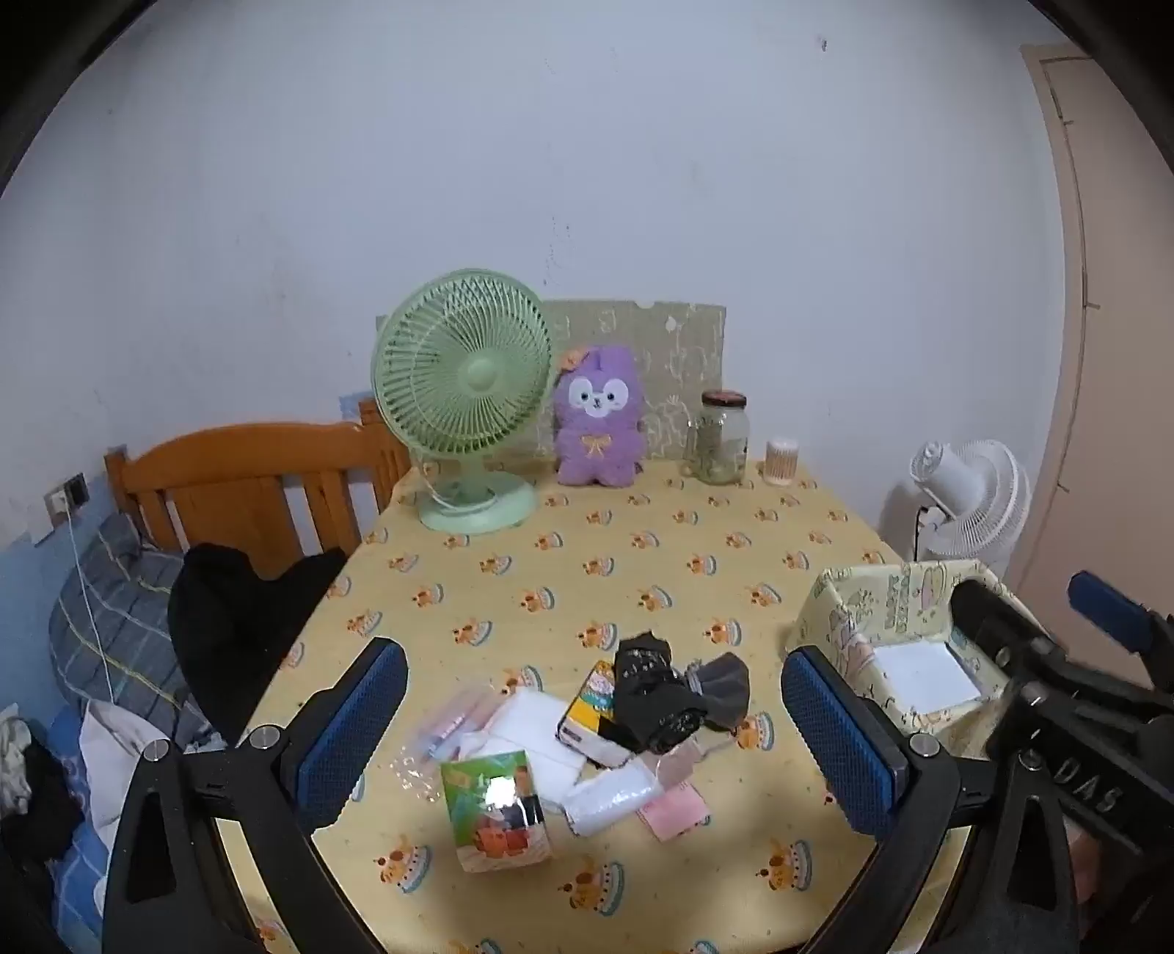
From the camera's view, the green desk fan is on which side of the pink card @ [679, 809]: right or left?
Left
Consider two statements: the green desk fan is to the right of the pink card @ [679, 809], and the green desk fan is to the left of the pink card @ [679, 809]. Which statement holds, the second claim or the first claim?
The second claim
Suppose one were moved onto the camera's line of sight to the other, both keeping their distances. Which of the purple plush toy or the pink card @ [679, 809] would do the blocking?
The pink card
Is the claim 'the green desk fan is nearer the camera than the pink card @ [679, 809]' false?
Yes
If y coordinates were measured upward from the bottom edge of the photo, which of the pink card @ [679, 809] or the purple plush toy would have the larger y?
The purple plush toy
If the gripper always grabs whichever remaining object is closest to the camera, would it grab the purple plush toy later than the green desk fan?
Yes
